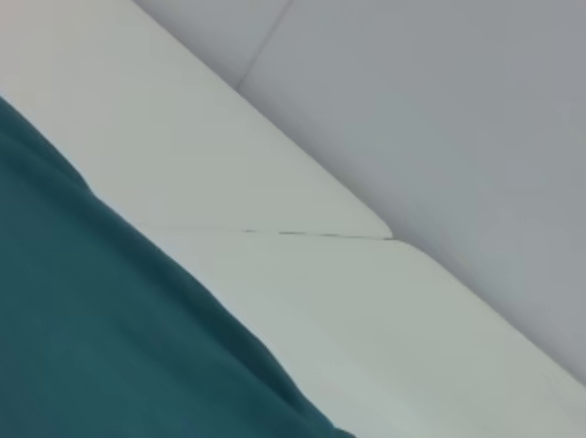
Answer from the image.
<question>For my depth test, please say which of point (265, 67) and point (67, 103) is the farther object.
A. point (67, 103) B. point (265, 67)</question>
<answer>B. point (265, 67)</answer>
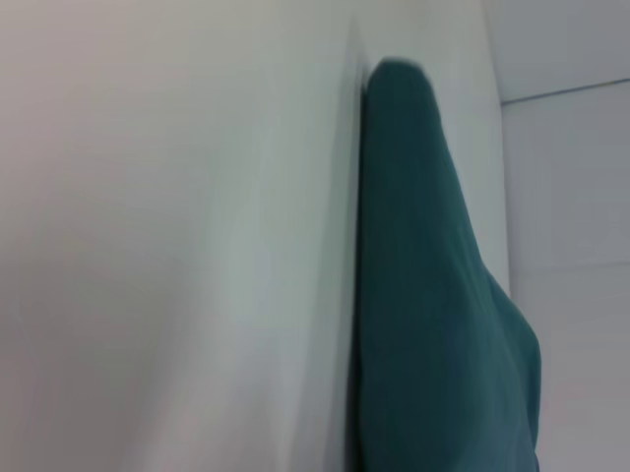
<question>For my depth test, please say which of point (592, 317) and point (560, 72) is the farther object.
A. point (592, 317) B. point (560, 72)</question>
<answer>B. point (560, 72)</answer>
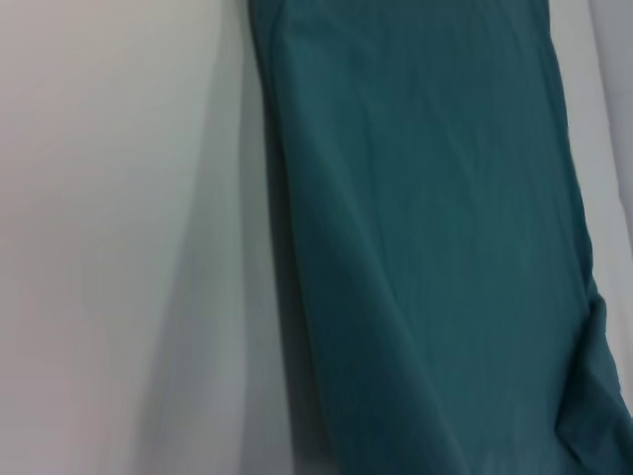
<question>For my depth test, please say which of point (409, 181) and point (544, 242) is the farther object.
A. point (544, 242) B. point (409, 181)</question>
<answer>A. point (544, 242)</answer>
